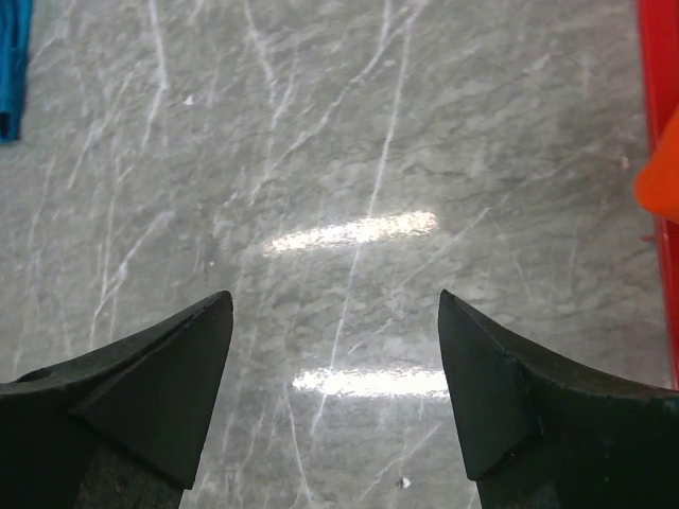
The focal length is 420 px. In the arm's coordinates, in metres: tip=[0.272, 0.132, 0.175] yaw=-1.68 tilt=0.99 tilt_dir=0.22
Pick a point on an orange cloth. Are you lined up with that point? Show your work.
Orange cloth: at (656, 186)
Going straight down, the gripper lands at: (444, 285)
Error right in the image ≈ 0.108 m
Error up in the image ≈ 0.045 m
Image right, in the arm's axes = (cos(yaw), sin(yaw)) = (cos(-1.68), sin(-1.68)) = (-0.109, -0.994)
Image up, in the arm's axes = (-sin(yaw), cos(yaw)) = (0.994, -0.109)
Move = error right · image right + error up · image up = 0.108 · (-0.109, -0.994) + 0.045 · (0.994, -0.109) = (0.033, -0.112) m
Goal = tip + move = (0.272, 0.132) + (0.033, -0.112) = (0.305, 0.020) m
Distance to move = √(0.033² + (-0.112)²) = 0.117 m
Lined up (within 0.02 m)? 0.117 ≥ 0.02, so no
